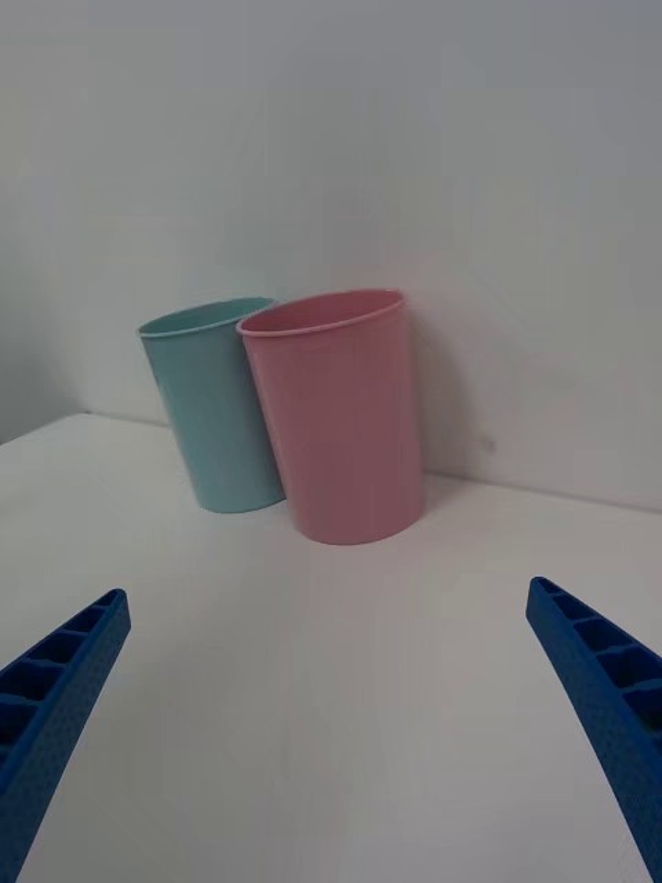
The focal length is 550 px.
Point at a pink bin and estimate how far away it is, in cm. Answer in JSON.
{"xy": [337, 396], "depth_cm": 47.2}
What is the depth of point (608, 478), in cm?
51.3
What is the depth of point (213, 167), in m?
0.64
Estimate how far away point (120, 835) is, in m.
0.32
